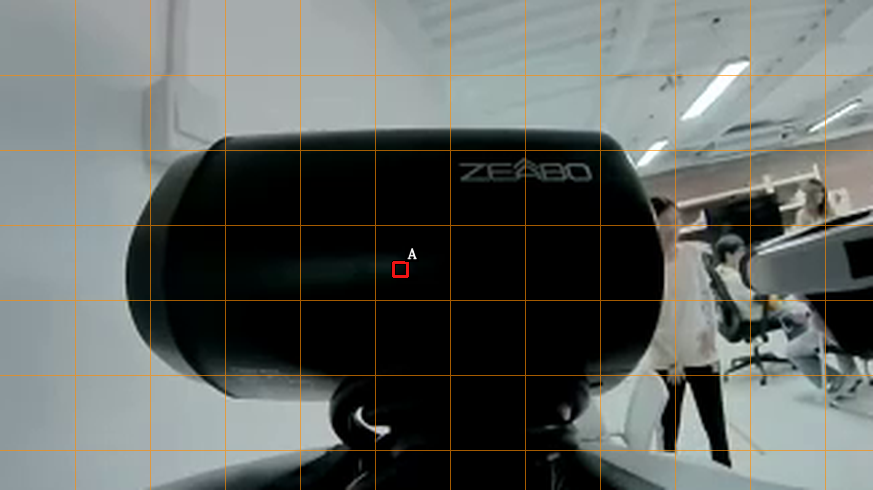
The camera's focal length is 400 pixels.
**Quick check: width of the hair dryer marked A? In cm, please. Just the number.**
6.3

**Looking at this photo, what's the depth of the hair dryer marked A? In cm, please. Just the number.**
9.6

